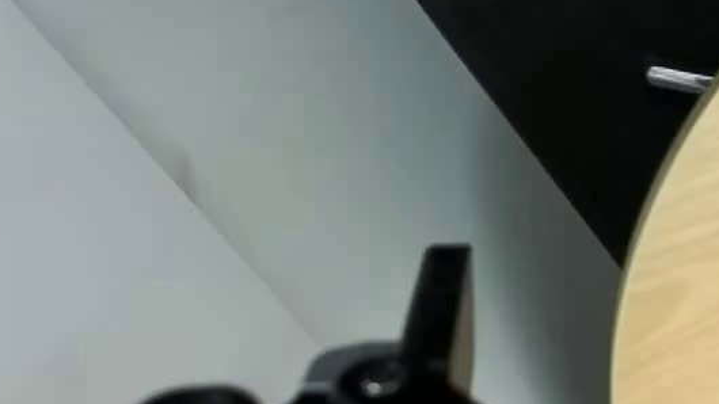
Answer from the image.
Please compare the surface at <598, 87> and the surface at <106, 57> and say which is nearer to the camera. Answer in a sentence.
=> Between the surface at <598, 87> and the surface at <106, 57>, the one that comes first in depth is the surface at <106, 57>.
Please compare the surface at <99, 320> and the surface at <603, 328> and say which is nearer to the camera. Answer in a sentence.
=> Between the surface at <99, 320> and the surface at <603, 328>, the one that comes first in depth is the surface at <99, 320>.
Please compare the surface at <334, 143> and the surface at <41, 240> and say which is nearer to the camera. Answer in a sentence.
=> Between the surface at <334, 143> and the surface at <41, 240>, the one that comes first in depth is the surface at <41, 240>.
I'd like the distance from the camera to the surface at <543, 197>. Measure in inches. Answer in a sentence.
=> The surface at <543, 197> appears at a camera distance of 47.4 inches.
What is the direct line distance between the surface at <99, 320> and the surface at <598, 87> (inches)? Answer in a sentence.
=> The vector from the surface at <99, 320> to the surface at <598, 87> has a length of 38.6 inches.
